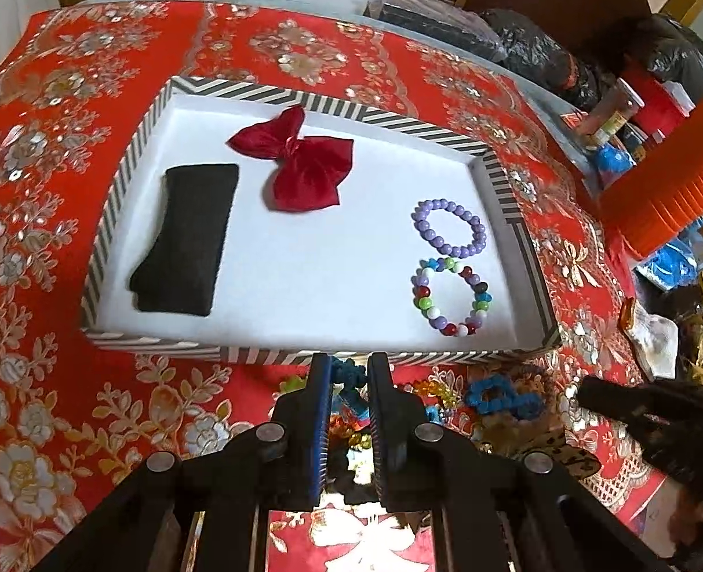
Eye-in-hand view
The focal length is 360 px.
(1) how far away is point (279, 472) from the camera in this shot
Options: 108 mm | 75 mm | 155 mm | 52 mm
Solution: 75 mm
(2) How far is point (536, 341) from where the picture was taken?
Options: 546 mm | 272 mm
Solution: 272 mm
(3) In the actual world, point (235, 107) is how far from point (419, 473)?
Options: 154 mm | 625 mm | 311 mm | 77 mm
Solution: 311 mm
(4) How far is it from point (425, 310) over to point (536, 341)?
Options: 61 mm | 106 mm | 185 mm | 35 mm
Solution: 106 mm
